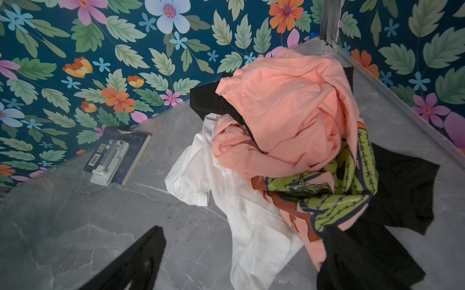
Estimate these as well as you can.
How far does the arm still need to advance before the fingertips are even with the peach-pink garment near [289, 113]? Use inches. 5.6 in or so.
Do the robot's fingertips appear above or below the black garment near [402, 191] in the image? In the image, the robot's fingertips are below the black garment near [402, 191].
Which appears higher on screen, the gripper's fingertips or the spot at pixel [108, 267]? In the photo, the gripper's fingertips appear higher than the spot at pixel [108, 267].
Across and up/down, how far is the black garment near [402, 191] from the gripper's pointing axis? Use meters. Move the gripper 0.189 m right and 0.049 m down.
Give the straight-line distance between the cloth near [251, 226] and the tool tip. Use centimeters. Around 15.9 cm to the cloth near [251, 226].
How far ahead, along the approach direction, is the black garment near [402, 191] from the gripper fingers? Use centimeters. Close to 8.2 cm.
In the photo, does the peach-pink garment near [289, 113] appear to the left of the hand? no
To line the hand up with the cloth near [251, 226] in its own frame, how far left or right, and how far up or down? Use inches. The in-plane displacement from the gripper axis to the cloth near [251, 226] amounts to 0.6 in right and 4.9 in down.
